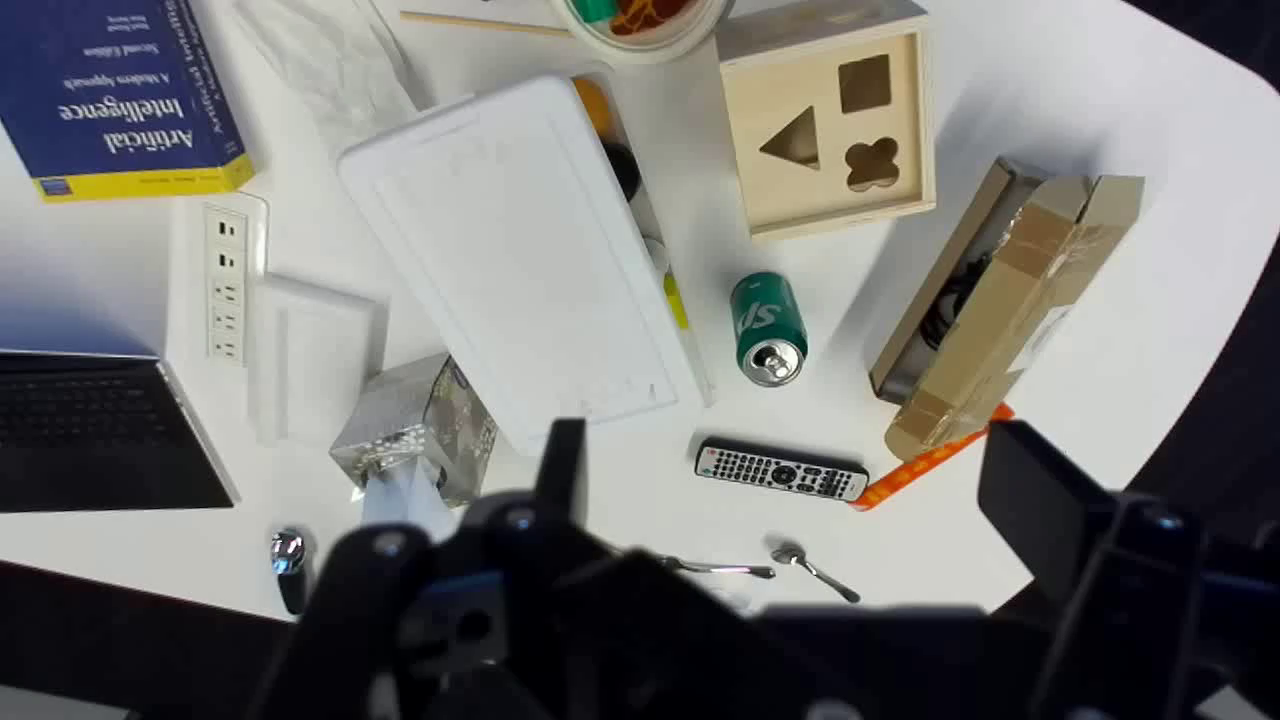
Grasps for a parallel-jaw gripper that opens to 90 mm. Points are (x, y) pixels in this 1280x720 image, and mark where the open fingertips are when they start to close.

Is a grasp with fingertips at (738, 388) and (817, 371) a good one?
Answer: No

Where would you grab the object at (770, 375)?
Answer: [[725, 348], [815, 332]]

